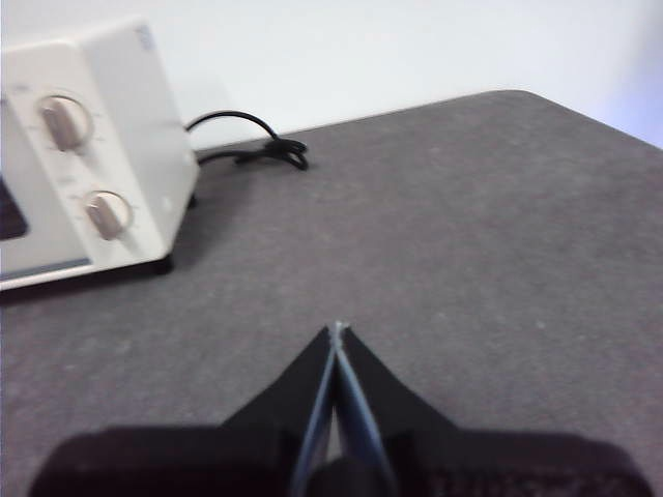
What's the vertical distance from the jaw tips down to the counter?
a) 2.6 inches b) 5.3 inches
b) 5.3 inches
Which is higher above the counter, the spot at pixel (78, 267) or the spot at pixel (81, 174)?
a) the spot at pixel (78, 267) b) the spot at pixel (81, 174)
b) the spot at pixel (81, 174)
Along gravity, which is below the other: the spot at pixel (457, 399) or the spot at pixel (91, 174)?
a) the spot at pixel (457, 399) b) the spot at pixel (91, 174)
a) the spot at pixel (457, 399)
